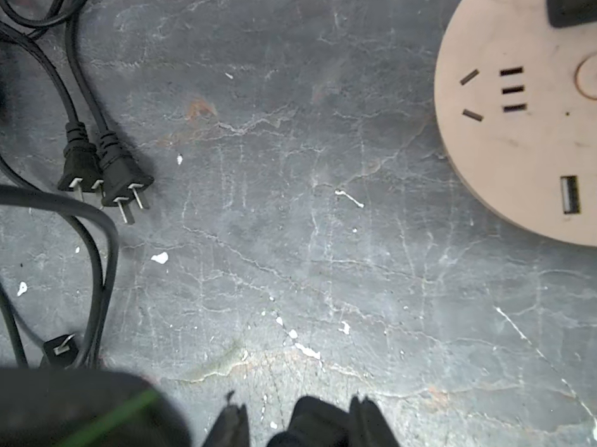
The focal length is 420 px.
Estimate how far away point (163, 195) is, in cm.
24.6
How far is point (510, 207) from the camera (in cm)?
15.4
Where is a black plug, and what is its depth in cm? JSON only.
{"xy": [82, 172], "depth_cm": 24.2}
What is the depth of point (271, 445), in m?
0.081
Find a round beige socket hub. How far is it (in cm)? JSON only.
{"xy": [593, 164], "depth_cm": 14.5}
